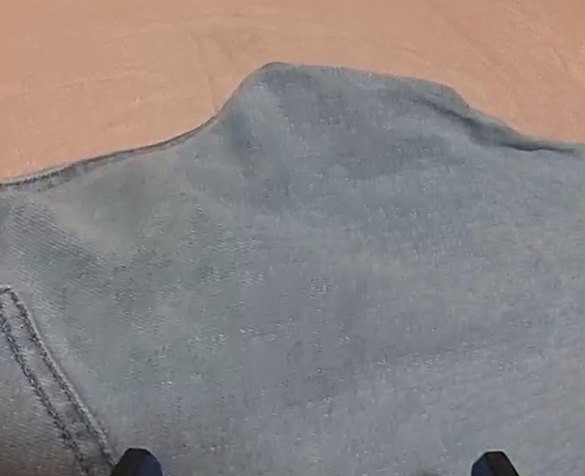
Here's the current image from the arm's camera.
> How far from the camera would you say the spot at pixel x=463, y=413 is? Answer in mm. Just the number.
131
> What's the depth of the spot at pixel x=186, y=175 in this frame? Answer in mm. Just the number.
144
> Give me the direct distance from the spot at pixel x=39, y=247 to the spot at pixel x=292, y=381. Answer in mm. Just the number.
67
